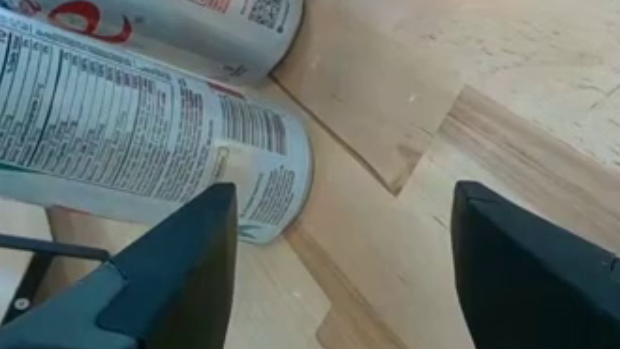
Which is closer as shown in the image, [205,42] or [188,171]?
[188,171]

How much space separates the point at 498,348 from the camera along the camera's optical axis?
0.089 m

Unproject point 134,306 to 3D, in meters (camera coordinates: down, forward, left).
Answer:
(0.014, 0.065, 0.018)

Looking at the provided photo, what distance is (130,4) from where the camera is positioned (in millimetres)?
223

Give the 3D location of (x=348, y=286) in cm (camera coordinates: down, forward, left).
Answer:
(3.9, 21.8, -1.3)

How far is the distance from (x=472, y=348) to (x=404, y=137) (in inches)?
2.82

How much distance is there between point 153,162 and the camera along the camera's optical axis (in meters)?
0.197

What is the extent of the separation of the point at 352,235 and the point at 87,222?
0.799 feet

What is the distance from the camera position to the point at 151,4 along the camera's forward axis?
0.226 meters

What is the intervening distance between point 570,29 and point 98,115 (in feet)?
0.463

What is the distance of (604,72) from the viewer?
0.534 feet

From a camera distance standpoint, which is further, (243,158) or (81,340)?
(243,158)

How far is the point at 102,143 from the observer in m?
0.186

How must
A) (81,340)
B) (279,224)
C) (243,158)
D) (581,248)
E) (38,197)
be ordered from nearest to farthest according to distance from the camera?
(81,340) → (581,248) → (38,197) → (243,158) → (279,224)

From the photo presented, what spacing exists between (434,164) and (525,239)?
120mm

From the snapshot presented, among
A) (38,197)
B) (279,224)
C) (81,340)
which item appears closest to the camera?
(81,340)

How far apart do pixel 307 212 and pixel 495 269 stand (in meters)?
0.158

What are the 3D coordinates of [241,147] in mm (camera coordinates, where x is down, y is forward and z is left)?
(-10, 218, 25)

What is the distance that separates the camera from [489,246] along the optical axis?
0.291 feet

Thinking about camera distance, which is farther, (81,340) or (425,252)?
(425,252)

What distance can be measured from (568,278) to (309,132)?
18.7cm

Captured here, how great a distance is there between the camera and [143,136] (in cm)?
19.4

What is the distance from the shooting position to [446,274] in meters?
0.189
